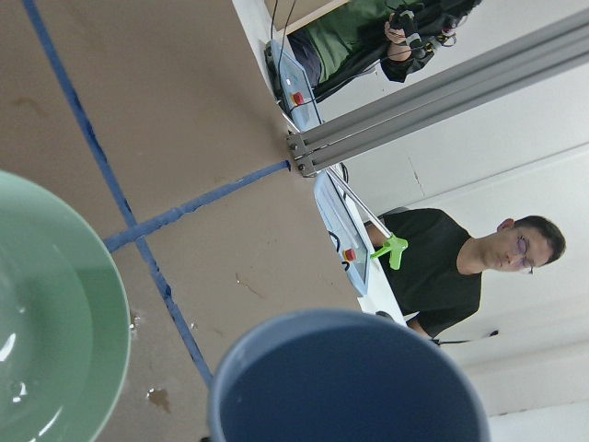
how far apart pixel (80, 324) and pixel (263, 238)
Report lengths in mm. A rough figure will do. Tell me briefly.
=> Approximately 274 mm.
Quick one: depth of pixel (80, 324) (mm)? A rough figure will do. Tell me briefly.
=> Roughly 207 mm.
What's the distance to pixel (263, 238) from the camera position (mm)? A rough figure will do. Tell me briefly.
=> The camera is 470 mm from pixel (263, 238).
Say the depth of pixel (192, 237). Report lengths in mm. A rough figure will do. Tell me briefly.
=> The camera is 353 mm from pixel (192, 237).
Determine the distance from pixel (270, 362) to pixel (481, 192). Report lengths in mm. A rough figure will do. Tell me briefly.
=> I get 2518 mm.
